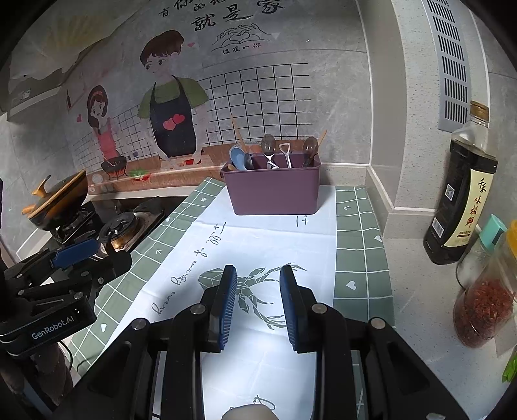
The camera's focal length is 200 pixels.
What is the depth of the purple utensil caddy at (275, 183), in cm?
38.7
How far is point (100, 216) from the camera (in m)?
0.586
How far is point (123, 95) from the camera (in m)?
0.467
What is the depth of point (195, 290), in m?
0.283
